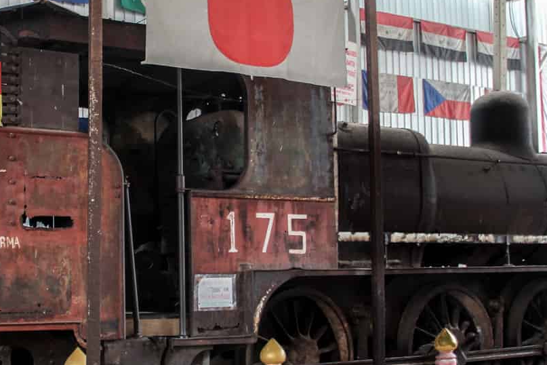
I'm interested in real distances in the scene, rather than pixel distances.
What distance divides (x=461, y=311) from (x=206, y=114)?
3.49 m

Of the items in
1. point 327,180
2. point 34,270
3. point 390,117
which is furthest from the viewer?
point 390,117

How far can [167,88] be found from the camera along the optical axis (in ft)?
27.8

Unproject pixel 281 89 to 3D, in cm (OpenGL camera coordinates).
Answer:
(6, 75, -781)

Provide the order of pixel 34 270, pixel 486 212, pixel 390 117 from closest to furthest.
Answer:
pixel 34 270, pixel 486 212, pixel 390 117

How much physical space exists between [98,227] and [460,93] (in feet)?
59.8

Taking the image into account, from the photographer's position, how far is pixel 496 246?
33.2ft

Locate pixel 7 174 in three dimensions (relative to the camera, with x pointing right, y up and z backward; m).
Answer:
(-1.76, 0.06, -6.23)

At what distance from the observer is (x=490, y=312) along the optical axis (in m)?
10.1

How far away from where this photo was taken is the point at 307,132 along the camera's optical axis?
794cm

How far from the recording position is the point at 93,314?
6.02 meters

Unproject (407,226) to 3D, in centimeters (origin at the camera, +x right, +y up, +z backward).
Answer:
(127, -42, -939)

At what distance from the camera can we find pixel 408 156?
9.44 meters

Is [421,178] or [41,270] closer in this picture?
[41,270]

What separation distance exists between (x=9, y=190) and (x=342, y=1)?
3039mm

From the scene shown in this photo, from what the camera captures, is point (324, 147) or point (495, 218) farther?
point (495, 218)

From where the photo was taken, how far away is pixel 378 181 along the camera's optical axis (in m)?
7.60

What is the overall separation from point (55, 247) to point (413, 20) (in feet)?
57.1

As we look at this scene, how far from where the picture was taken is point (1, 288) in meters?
6.12

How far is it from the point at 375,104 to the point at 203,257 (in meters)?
1.75

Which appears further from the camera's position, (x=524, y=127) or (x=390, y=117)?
(x=390, y=117)

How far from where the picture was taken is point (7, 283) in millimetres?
6143

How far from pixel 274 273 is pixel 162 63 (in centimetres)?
198
